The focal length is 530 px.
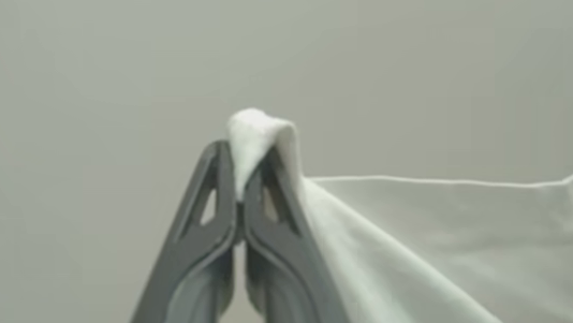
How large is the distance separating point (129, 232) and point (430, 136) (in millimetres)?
397

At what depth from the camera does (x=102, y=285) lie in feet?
1.918

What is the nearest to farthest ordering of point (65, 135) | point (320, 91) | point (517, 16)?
point (65, 135) < point (320, 91) < point (517, 16)

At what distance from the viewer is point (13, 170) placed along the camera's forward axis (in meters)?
0.550

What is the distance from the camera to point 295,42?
0.642 m

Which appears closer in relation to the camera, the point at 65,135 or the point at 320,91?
the point at 65,135

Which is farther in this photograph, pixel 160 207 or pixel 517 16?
pixel 517 16

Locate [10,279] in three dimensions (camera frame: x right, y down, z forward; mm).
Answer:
(-303, 131, 555)

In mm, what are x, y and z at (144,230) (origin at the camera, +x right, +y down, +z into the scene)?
(-162, 79, 595)

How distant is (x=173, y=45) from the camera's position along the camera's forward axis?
59.6 centimetres

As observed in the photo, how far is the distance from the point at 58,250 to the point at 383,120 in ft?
1.381

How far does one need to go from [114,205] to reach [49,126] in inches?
4.54

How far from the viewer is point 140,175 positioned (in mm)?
591

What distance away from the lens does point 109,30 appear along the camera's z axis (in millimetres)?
574

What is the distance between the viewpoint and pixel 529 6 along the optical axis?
2.418 ft

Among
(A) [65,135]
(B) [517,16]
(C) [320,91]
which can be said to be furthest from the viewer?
(B) [517,16]

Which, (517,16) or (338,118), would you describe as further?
(517,16)

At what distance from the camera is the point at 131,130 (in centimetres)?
58.6

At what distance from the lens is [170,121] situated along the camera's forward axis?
23.54 inches

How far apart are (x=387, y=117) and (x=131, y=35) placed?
33.3 cm

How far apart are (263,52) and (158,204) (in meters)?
0.220

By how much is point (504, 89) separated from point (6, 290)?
2.188 feet

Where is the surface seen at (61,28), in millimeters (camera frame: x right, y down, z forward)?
(-252, -150, 558)
